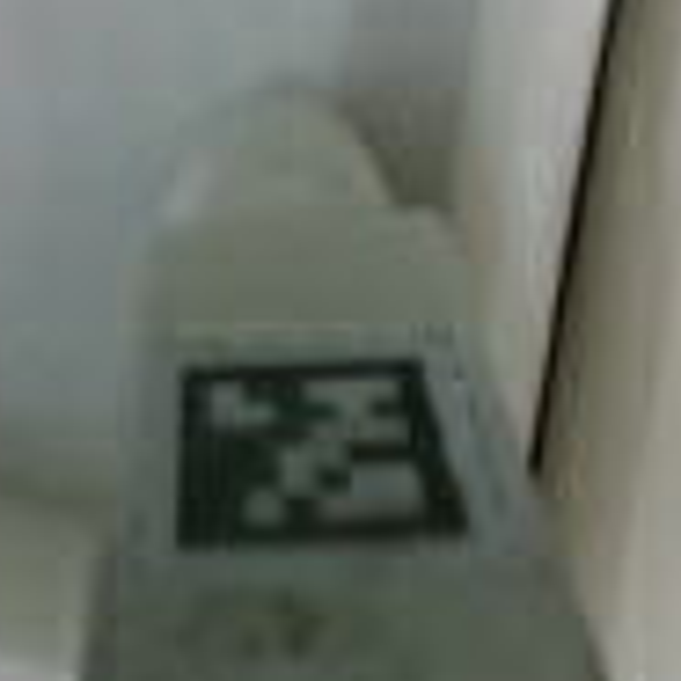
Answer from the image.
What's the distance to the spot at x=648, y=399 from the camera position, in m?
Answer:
0.12 m.
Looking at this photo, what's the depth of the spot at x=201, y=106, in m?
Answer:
0.14 m.
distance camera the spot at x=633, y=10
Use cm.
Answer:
13 cm.
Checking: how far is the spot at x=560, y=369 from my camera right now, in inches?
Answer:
5 in.
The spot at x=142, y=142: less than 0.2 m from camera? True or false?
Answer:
True.
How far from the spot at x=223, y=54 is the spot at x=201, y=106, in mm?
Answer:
4 mm.
